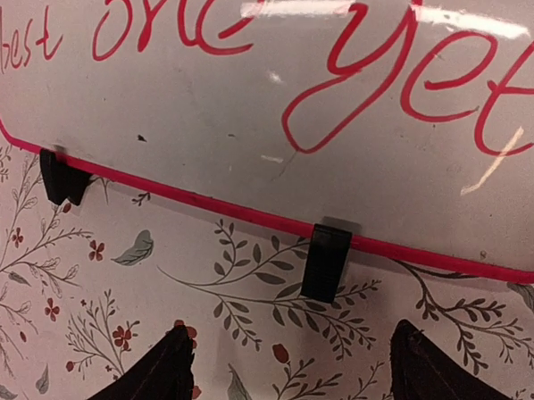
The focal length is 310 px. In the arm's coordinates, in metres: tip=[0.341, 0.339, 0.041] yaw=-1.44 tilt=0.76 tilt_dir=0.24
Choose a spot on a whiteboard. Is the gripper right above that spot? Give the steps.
Whiteboard: at (394, 103)
Going straight down, the gripper lands at: (299, 326)
Error right in the picture ~ 0.034 m
Error up in the picture ~ 0.067 m
Picture right, in the arm's axes = (cos(yaw), sin(yaw)) = (cos(-1.44), sin(-1.44)) = (0.130, -0.991)
Picture up, in the arm's axes = (-sin(yaw), cos(yaw)) = (0.991, 0.130)
Move = error right * picture right + error up * picture up = 0.034 * (0.130, -0.991) + 0.067 * (0.991, 0.130) = (0.071, -0.025) m
Target = tip + move = (0.341, 0.339) + (0.071, -0.025) = (0.412, 0.314) m
Distance to move = sqrt(0.071**2 + (-0.025)**2) = 0.075 m
Lined up (within 0.02 m)? 0.075 >= 0.02, so no
